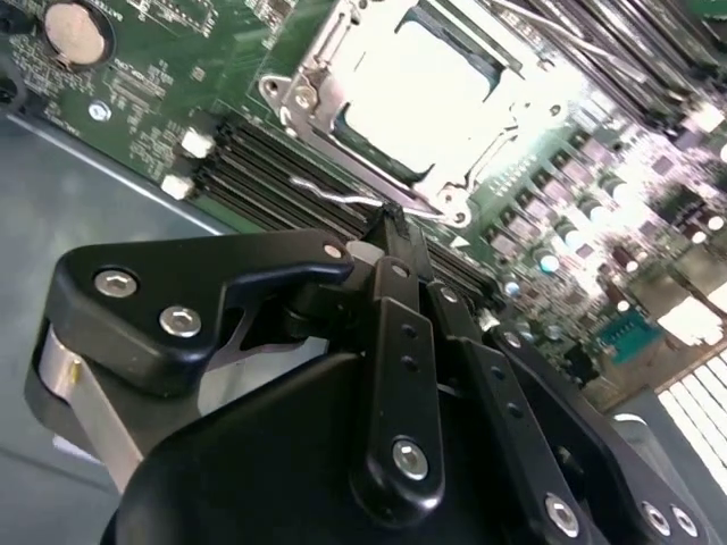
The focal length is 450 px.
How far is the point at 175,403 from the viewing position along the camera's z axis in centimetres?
7.4

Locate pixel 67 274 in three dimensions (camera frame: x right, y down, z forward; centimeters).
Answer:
(-4.7, 0.1, 7.2)

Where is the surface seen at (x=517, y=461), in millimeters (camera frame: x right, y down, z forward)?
(25, 31, 73)

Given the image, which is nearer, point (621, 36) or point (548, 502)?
point (548, 502)

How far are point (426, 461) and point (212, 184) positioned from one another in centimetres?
15.6

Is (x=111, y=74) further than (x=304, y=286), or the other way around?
(x=111, y=74)

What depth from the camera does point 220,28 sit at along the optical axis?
6.40 inches

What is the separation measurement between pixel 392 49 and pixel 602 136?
0.093 m

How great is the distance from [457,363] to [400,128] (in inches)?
4.11

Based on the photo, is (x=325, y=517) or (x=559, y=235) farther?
(x=559, y=235)

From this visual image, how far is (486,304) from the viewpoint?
21.2cm

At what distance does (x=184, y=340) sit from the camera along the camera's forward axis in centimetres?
7.2

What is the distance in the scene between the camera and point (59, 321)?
2.84 inches

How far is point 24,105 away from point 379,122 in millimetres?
134

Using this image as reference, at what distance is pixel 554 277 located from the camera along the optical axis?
216 millimetres

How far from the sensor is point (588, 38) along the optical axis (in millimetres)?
160

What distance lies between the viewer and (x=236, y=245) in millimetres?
100

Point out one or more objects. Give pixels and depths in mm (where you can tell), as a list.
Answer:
- thin wire lever (341, 199)
- socket (303, 100): 170 mm
